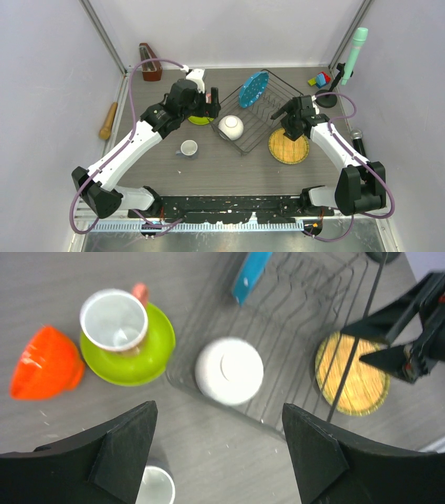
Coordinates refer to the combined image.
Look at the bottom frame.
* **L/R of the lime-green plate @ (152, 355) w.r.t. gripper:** Left.
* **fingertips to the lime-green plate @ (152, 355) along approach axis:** 207 mm.
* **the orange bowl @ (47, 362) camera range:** 280 mm.
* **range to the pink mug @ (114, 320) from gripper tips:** 259 mm.
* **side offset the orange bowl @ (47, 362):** 216 mm to the left.
